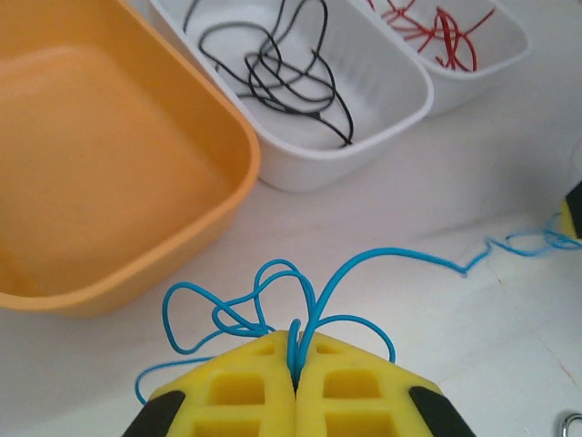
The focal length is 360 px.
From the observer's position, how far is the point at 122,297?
0.190m

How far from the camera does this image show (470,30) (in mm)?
393

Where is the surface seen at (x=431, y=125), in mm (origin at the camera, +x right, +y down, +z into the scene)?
(139, -92, 355)

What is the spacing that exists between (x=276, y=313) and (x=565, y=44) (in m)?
0.559

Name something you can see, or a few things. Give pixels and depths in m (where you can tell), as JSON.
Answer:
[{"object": "blue cable", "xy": [400, 252]}, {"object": "worktop", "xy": [473, 182], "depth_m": 0.329}, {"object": "black cable", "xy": [282, 77]}, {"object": "orange tray", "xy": [109, 164], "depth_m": 0.257}]

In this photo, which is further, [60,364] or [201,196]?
[201,196]

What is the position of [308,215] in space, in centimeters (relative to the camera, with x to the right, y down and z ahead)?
(1.3, -0.2, 27.6)

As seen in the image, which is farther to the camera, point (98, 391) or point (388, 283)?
point (388, 283)

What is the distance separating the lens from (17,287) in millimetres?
203

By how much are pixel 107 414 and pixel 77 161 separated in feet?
0.551

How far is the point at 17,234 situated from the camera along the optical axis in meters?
0.221

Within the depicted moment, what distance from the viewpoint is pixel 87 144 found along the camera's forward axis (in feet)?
0.858

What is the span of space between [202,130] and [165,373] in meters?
0.161

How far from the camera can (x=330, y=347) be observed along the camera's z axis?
0.081 m

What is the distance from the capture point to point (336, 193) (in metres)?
0.292

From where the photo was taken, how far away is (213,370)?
0.071 metres

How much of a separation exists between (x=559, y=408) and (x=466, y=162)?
0.208m

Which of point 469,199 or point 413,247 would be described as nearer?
point 413,247
